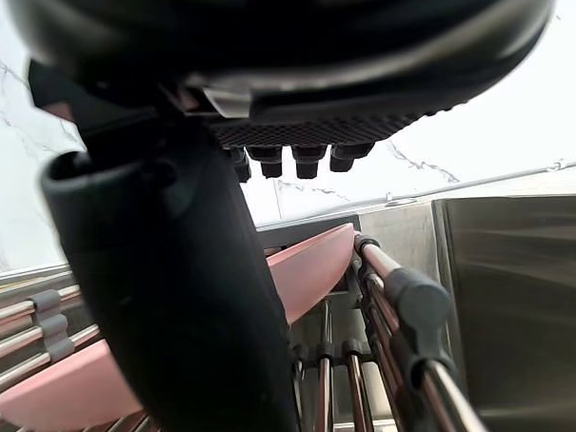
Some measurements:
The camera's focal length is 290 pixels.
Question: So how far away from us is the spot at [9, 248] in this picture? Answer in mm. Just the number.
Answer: 460

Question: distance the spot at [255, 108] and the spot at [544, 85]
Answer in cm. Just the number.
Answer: 45.6

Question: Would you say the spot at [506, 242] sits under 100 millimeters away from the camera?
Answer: nope

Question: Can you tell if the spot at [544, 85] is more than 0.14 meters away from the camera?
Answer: yep

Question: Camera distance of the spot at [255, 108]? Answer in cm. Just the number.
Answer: 6.1

